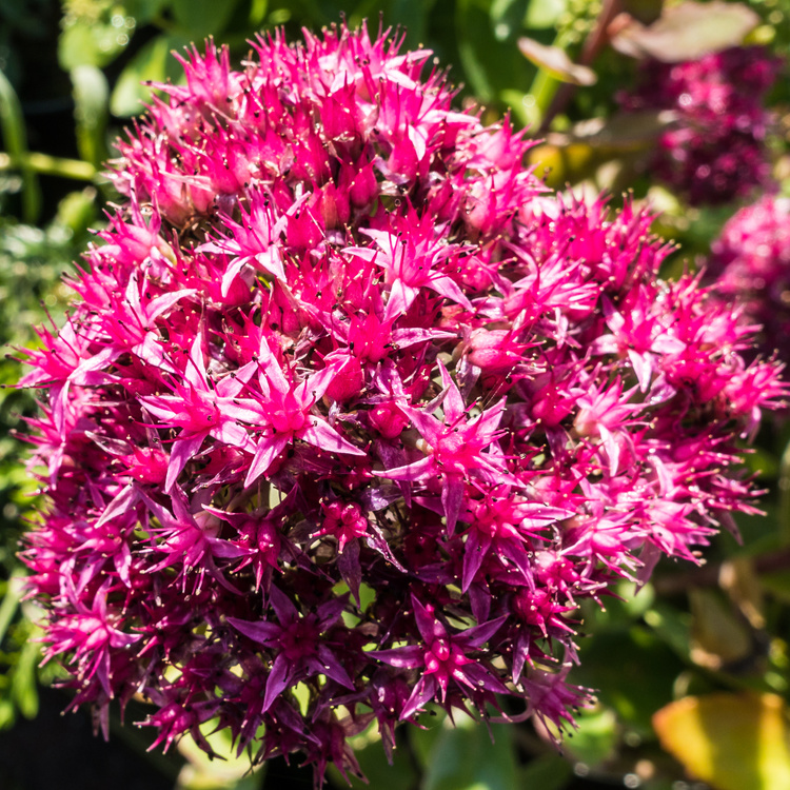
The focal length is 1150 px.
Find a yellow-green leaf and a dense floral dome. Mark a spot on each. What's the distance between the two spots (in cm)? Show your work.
Yellow-green leaf: pixel (556, 62), depth ≈ 15.8 cm
Dense floral dome: pixel (711, 122), depth ≈ 17.8 cm
Gap across the image ≈ 2.7 cm
Depth gap = 17.8 - 15.8 = 2.0 cm
Straight-line distance = sqrt(gap across the image^2 + depth gap^2) = sqrt(2.7^2 + 2.0^2) = 3.4 cm
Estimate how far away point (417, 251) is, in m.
0.117
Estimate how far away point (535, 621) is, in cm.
11.7
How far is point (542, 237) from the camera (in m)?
0.129
